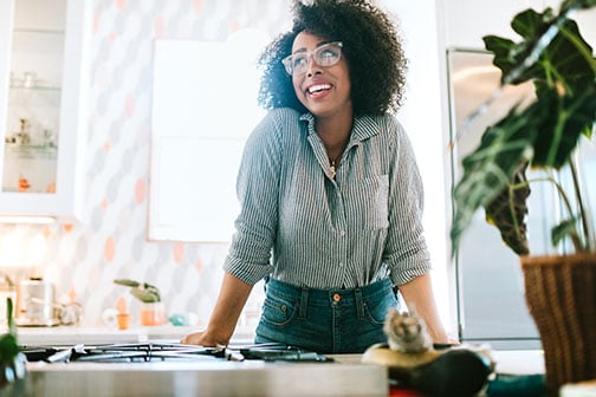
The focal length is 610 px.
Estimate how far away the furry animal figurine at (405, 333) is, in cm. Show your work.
Opposite edges: (383, 330), (427, 330)
Physical size ≈ 5.3 cm
Size in the image = 427 − 383 = 44 px
Depth = focal length × physical size ÷ size in the image = 610 × 5.3 ÷ 44 = 73.5 cm
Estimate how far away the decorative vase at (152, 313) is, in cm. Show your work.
Opposite edges: (140, 314), (164, 314)
Physical size ≈ 11.6 cm
Size in the image = 164 − 140 = 24 px
Depth = focal length × physical size ÷ size in the image = 610 × 11.6 ÷ 24 = 294.8 cm
